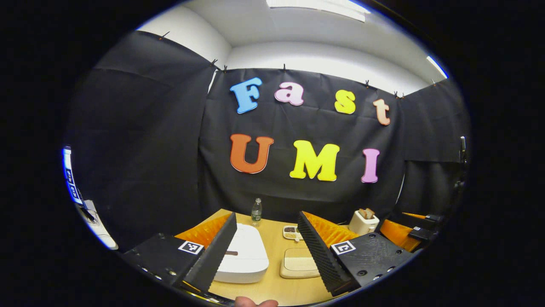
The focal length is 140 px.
From the camera's viewpoint, the closer of point column 290, row 247 and point column 296, row 194 is point column 290, row 247.
The depth of point column 305, row 111 is 0.906 m.
In camera coordinates, point column 178, row 170 has a depth of 0.756 m.
The depth of point column 299, row 247 is 0.502 m.
In camera coordinates, point column 350, row 180 has a depth of 0.844 m.
Seen from the camera, point column 298, row 97 lies at a depth of 0.911 m.
distance from point column 296, row 194 to point column 299, row 247 is roughly 0.437 m
A string stretched from point column 178, row 170 to point column 350, row 180 would measure 1.201 m.
